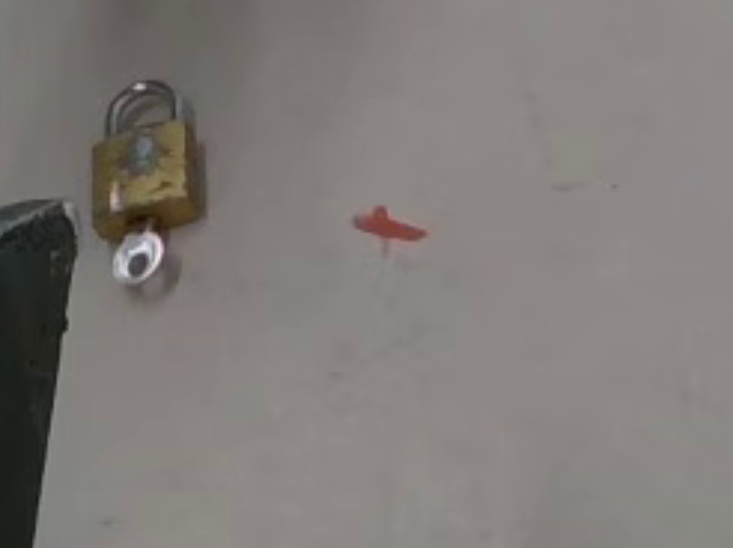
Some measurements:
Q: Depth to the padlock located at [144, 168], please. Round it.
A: The depth is 26 centimetres.
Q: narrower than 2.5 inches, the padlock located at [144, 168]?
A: Yes.
